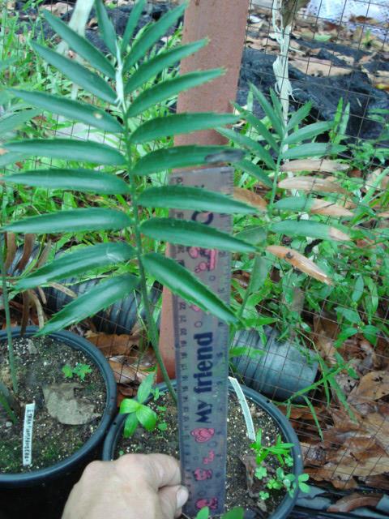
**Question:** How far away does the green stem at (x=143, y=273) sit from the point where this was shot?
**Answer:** ~0.693 m

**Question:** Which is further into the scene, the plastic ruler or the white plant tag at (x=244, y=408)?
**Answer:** the white plant tag

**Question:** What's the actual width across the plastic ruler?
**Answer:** ~0.042 m

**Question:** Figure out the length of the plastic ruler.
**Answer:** ~0.300 m

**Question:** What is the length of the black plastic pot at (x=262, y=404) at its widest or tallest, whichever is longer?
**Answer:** ~0.203 m

